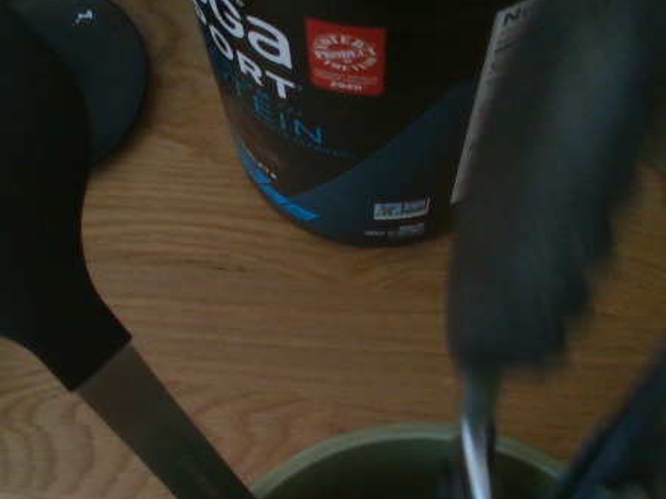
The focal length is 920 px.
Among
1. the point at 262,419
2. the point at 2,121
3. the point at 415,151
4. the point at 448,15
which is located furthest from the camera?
the point at 262,419

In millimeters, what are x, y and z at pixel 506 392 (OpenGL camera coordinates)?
(69, -57, -376)

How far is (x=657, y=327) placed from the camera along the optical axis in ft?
1.254

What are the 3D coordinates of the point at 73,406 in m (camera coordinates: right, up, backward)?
(-0.106, -0.064, -0.372)

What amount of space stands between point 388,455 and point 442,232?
0.154 m

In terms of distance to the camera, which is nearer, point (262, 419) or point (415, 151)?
point (415, 151)

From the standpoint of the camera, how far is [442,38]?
0.233 meters

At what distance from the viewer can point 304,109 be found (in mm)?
273

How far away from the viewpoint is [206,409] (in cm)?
37.2

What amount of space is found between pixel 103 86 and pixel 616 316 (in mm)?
241

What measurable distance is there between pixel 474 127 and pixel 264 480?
0.424ft

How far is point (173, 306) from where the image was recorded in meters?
0.385

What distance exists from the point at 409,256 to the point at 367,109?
134mm

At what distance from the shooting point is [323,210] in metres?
0.347

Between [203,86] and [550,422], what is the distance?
20.7cm

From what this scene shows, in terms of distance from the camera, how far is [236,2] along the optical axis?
23.7cm

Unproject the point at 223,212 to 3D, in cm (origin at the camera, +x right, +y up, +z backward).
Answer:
(-4.8, 1.6, -39.7)

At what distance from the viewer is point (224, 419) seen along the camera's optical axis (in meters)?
0.371

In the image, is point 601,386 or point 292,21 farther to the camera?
point 601,386

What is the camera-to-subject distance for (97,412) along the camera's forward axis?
0.175m

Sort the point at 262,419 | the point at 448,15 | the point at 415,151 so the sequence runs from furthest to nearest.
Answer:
the point at 262,419, the point at 415,151, the point at 448,15

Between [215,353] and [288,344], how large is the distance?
3.0cm

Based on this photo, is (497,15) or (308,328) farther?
(308,328)
